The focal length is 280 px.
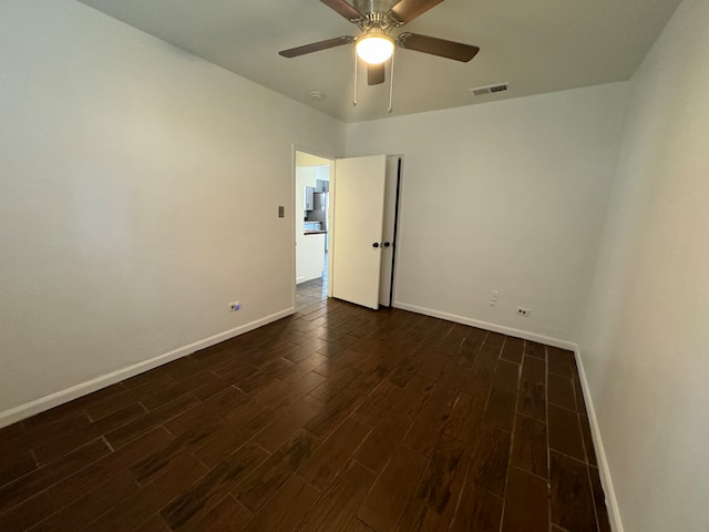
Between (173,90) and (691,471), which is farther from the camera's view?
(173,90)

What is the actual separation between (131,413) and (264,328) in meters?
1.44

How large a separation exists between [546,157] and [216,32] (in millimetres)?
3053

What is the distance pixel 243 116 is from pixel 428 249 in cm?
254

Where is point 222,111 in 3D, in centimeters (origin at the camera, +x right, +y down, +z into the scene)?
(-119, -139, 252)

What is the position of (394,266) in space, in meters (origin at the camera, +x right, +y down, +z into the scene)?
(0.57, 0.01, 3.93)

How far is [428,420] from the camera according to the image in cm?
189

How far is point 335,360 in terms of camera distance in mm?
2566

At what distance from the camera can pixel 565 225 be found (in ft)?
9.12

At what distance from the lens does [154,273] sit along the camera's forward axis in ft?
7.44

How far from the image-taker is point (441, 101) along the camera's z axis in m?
3.03

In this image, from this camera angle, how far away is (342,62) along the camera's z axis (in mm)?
2277

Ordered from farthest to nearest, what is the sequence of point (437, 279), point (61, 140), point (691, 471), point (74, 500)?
1. point (437, 279)
2. point (61, 140)
3. point (74, 500)
4. point (691, 471)

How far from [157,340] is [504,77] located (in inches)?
147

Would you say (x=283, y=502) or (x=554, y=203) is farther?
(x=554, y=203)

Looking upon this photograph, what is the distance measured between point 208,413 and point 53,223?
1560mm

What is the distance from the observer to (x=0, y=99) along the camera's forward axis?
4.98ft

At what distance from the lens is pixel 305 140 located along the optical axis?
338 cm

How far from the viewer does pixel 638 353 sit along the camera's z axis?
1.34m

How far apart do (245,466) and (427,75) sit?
10.4ft

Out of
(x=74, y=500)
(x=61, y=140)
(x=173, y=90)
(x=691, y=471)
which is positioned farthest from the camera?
(x=173, y=90)

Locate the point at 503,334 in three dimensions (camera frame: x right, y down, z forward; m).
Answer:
(1.72, 0.79, 3.23)

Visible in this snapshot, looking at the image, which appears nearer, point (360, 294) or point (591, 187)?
point (591, 187)
